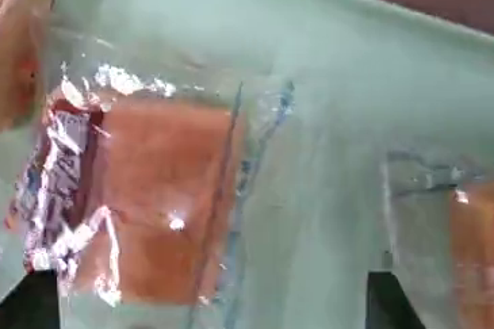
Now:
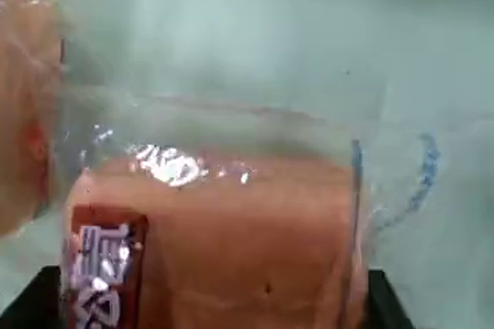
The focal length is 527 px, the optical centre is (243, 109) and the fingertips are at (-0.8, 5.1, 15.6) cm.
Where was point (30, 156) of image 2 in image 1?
[19, 79]
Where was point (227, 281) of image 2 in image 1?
[147, 159]
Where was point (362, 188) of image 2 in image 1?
[242, 117]
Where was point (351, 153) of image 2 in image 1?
[236, 90]
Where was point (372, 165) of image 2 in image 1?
[250, 100]
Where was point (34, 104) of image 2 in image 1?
[29, 38]
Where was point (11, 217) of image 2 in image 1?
out of view
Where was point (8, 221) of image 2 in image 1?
out of view
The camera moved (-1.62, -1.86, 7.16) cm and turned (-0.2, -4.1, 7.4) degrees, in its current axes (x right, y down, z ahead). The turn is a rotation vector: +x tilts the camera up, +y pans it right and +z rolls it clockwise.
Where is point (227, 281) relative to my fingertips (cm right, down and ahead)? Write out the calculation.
Match in image 1: (147, 159)
Lens distortion: small
With the camera's turn undone = (147, 159) rotated by (0.2, 4.1, -7.4) degrees = (192, 166)
Shift in y = 166 - 281 = -115 px
Pixels from centre = 166 - 109 = 57 px
Depth = (focal length * move down - pixels from centre * move ahead) / shift = (527 * (-1.86) - 57 * 7.16) / (-115) = (-980.22 - 408.12) / (-115) = -1388.34 / (-115) = 12.1 cm
Right of the camera = (x - centre x) * depth / focal length = (227 - 243) * 12.1 / 527 = -0.4 cm
Down from the camera = (y - centre y) * depth / focal length = (281 - 109) * 12.1 / 527 = 3.9 cm
Offset = (right, down, depth) - fingertips = (-0.4, 3.9, 12.1) - (-0.8, 5.1, 15.6) = (0.4, -1.2, -3.5) cm
Between the fingers? maybe
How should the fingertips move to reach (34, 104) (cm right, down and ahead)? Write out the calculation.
Match in image 1: (29, 38)
Lens distortion: small
With the camera's turn undone = (29, 38) rotated by (0.2, 4.1, -7.4) degrees = (64, 63)
Shift in y = 63 - 104 = -41 px
Pixels from centre = 63 - 109 = -46 px
Depth = (focal length * move down - pixels from centre * move ahead) / shift = (527 * (-1.86) - (-46) * 7.16) / (-41) = (-980.22 - (-329.36)) / (-41) = -650.86 / (-41) = 15.9 cm
Right of the camera = (x - centre x) * depth / focal length = (34 - 243) * 15.9 / 527 = -6.3 cm
Down from the camera = (y - centre y) * depth / focal length = (104 - 109) * 15.9 / 527 = -0.2 cm
Offset = (right, down, depth) - fingertips = (-6.3, -0.2, 15.9) - (-0.8, 5.1, 15.6) = (-5.5, -5.3, 0.3) cm
Between the fingers? no
